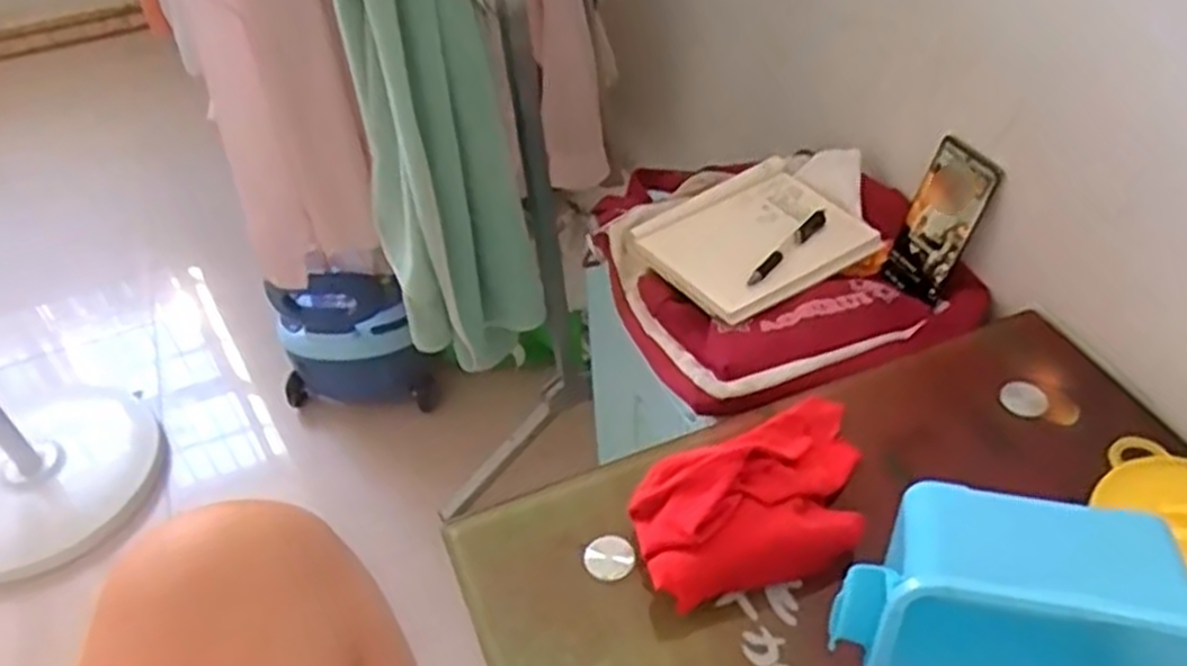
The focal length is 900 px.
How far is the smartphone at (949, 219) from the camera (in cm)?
84.2
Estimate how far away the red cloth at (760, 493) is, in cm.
62.4
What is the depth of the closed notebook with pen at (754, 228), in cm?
89.5
